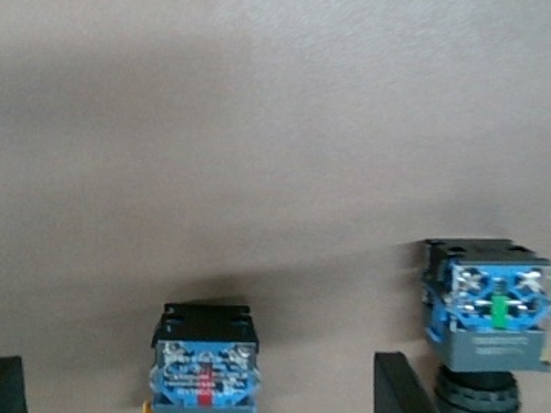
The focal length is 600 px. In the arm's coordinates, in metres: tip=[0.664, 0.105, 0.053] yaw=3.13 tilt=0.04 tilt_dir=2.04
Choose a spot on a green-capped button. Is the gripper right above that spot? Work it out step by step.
Green-capped button: pixel (201, 367)
Where the gripper would land: (204, 286)
Offset right in the image ≈ 0.000 m
Offset up in the image ≈ -0.017 m
Image right, in the arm's axes = (cos(yaw), sin(yaw)) = (cos(3.13), sin(3.13)) = (-1.000, 0.012)
Image up, in the arm's axes = (-sin(yaw), cos(yaw)) = (-0.012, -1.000)
Move = offset right * image right + offset up * image up = 0.000 * (-1.000, 0.012) + (-0.017) * (-0.012, -1.000) = (0.000, 0.017) m
Target = tip + move = (0.664, 0.105) + (0.000, 0.017) = (0.664, 0.122) m
Distance to move = sqrt(0.000^2 + 0.017^2) = 0.017 m
Lined up (within 0.02 m)? 0.017 < 0.02, so yes
